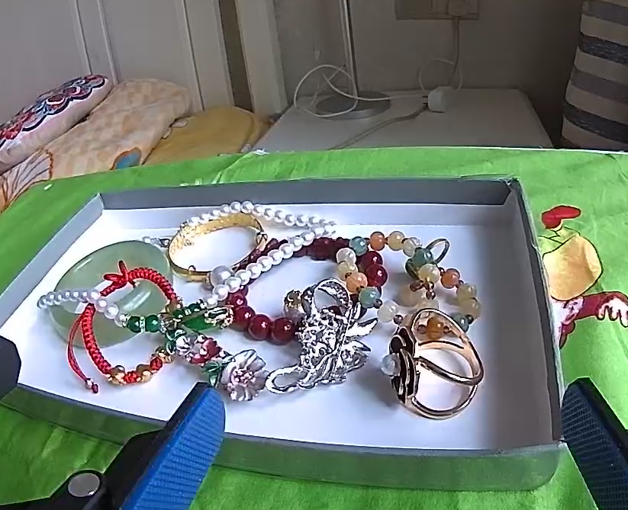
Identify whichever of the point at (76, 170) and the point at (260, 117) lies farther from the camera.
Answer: the point at (260, 117)
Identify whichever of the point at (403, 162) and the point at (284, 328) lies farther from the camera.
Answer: the point at (403, 162)
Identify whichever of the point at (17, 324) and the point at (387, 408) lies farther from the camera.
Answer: the point at (17, 324)
